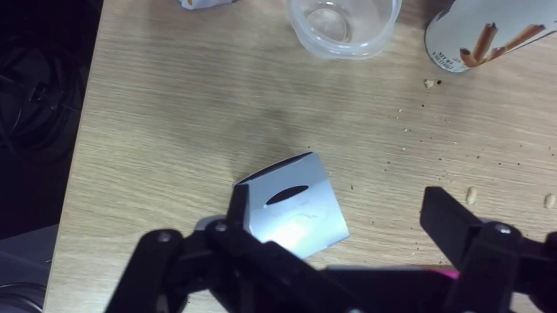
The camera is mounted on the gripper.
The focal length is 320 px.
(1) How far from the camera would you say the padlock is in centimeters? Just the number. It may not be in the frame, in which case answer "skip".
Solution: skip
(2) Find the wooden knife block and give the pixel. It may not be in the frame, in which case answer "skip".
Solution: skip
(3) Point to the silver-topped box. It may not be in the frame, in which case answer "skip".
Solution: (300, 213)
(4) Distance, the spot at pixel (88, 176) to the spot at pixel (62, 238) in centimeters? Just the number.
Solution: 6
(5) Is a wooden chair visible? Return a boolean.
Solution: false
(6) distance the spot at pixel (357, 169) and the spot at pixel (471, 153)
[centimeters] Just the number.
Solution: 13
